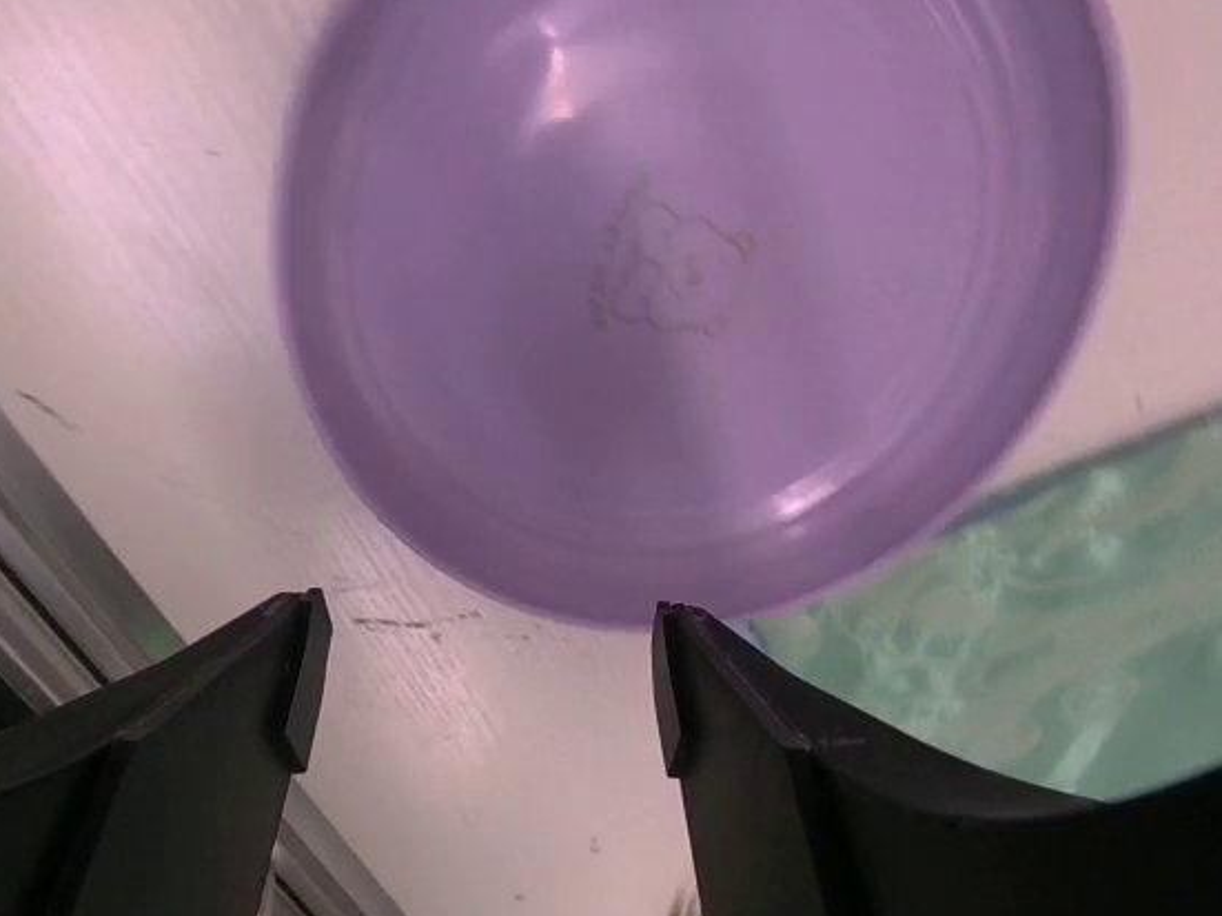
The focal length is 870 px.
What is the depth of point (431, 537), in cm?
24.2
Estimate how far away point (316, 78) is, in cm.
20.0
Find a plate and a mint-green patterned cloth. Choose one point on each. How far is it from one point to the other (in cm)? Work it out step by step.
Plate: pixel (684, 285), depth ≈ 22.8 cm
Mint-green patterned cloth: pixel (1047, 644), depth ≈ 29.1 cm
Offset in the image plane ≈ 17.0 cm
Depth offset = 29.1 − 22.8 = 6.3 cm
Distance = √(offset in the image plane² + depth offset²) = √(17.0² + 6.3²) = 18.1 cm
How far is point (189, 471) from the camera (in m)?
0.25
